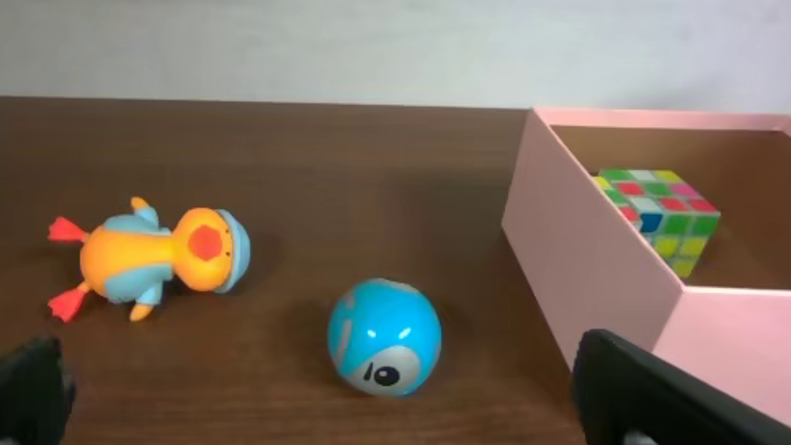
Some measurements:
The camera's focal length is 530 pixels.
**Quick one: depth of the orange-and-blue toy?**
0.312 meters

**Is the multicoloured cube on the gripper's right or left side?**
Right

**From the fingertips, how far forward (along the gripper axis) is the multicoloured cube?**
0.242 meters

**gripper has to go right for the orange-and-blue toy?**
Nope

